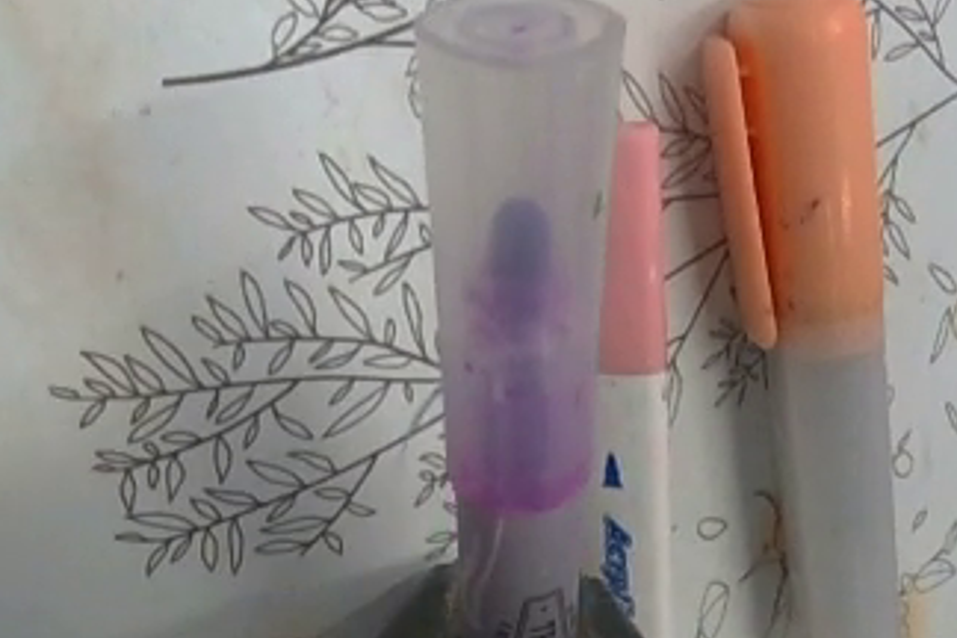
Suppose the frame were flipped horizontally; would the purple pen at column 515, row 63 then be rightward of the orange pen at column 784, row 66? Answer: yes
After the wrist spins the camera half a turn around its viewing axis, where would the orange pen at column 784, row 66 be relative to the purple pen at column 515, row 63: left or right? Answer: left
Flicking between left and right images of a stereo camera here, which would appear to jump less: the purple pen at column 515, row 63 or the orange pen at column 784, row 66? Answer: the orange pen
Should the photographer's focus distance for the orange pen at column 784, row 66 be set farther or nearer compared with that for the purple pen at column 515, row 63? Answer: farther
